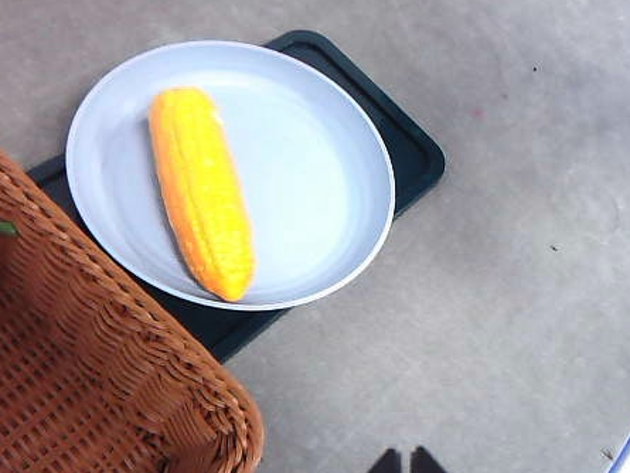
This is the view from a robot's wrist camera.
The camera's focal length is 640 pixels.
Of the two sideways gaps around the orange-yellow corn @ (196, 169), is the gap to the left border the smaller one?
[A] no
[B] yes
Answer:
B
If you swept your gaze across the photo from one side edge to the other, which edge, right or left, should you start from to reach the orange-yellow corn @ (196, 169) as early as possible?
[A] right
[B] left
Answer:
B
If the camera had to dodge the brown wicker basket @ (99, 438), which way should it dodge, right or left?
[A] right
[B] left
Answer:
A
